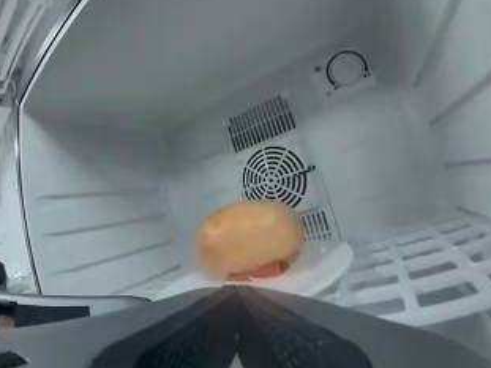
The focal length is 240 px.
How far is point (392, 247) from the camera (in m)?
0.171
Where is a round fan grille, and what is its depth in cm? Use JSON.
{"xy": [272, 172], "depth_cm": 28.1}
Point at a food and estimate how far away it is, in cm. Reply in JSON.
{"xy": [248, 240], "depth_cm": 18.0}
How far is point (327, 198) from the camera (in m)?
0.254
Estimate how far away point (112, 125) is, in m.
0.299
